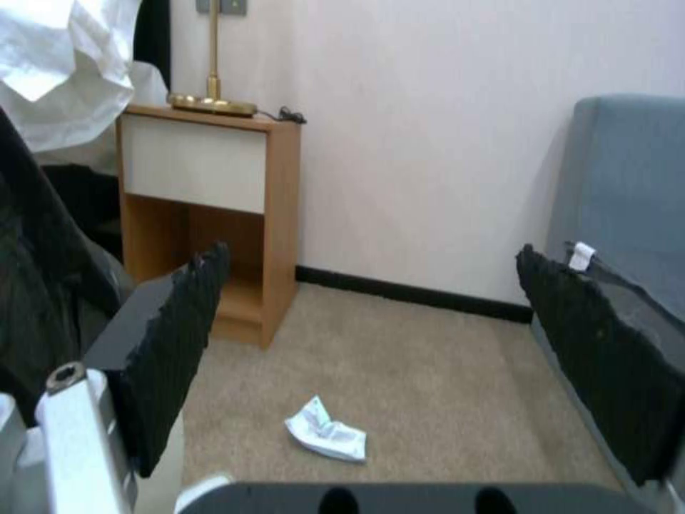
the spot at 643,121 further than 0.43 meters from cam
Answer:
yep
